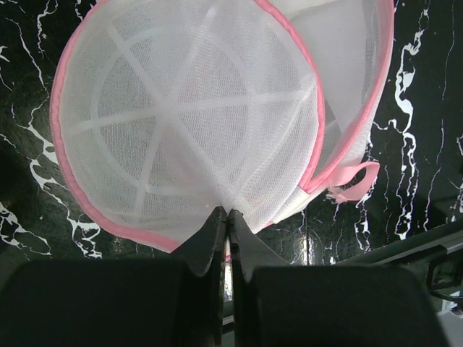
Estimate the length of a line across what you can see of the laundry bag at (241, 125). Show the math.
Actual size ≈ 18.0 cm
Edge pixels: (51, 125), (370, 125)
Size in pixels = 370 - 51 = 319 px
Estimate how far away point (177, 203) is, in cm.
14.9
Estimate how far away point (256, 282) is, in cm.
3.4
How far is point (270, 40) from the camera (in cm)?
14.5
